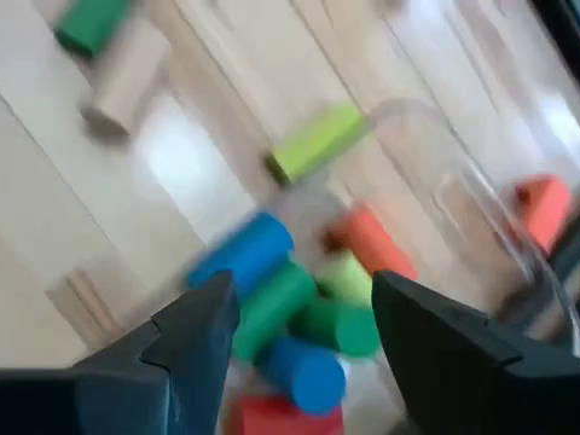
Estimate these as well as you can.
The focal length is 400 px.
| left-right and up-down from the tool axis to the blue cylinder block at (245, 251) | 2.7 cm left and 4.0 cm down |
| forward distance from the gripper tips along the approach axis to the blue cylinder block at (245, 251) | 10.7 cm |
